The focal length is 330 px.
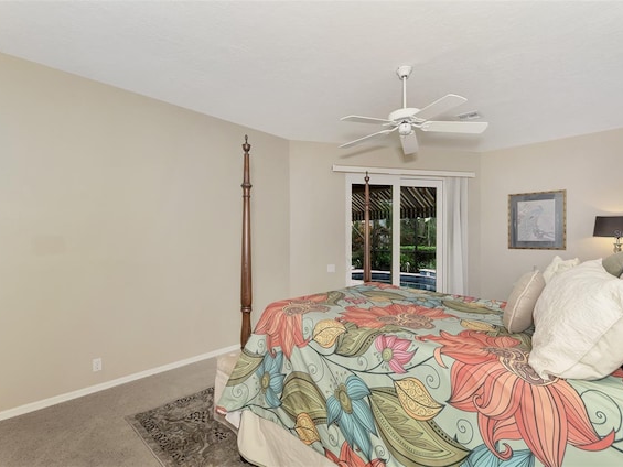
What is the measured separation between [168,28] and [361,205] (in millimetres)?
3314

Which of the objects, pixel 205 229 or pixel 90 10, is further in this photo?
pixel 205 229

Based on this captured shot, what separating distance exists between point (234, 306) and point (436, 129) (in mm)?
2771

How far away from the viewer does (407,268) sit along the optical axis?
4991mm

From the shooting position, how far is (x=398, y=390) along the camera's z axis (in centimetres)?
148

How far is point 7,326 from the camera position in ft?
7.69

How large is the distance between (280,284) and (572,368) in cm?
334

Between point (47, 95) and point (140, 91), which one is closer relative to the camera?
point (47, 95)

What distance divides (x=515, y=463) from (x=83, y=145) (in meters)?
3.38

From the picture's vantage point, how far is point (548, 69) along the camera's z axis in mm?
2609

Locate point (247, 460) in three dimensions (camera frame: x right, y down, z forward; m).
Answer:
(-0.37, 1.30, 1.87)

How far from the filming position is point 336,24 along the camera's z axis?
202cm

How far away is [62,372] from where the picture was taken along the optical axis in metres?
2.58

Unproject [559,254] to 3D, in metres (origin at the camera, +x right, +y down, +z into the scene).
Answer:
(3.29, 0.29, 4.49)

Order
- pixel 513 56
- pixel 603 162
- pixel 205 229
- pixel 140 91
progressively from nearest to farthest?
pixel 513 56 → pixel 140 91 → pixel 205 229 → pixel 603 162

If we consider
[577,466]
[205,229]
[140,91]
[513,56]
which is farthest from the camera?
[205,229]

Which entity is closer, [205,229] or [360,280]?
[205,229]

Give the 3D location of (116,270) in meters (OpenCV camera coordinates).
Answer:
(-1.74, 0.33, 2.88)

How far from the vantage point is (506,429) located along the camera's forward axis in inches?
47.0

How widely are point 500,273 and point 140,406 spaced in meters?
4.86

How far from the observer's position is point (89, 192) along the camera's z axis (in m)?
2.72

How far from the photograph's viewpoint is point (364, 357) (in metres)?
1.62

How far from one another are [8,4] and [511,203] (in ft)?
18.4
